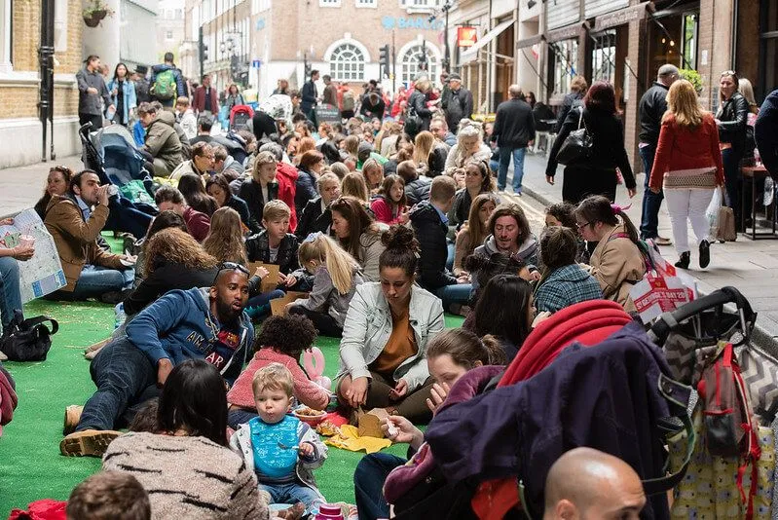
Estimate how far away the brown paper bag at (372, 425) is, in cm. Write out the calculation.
Endpoints: (357, 415), (388, 415)
Actual size ≈ 18.1 cm
Size in pixels = 388 - 357 = 31 px
Focal length ≈ 1300 px
Depth = focal length · actual size / size in pixels = 1300 · 18.1 / 31 = 759.0 cm
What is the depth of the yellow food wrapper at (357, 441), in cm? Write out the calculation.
Endpoints: (324, 440), (391, 444)
Actual size ≈ 37.9 cm
Size in pixels = √((391 - 324)² + (444 - 440)²) = 67 px
Depth = focal length · actual size / size in pixels = 1300 · 37.9 / 67 = 735.4 cm
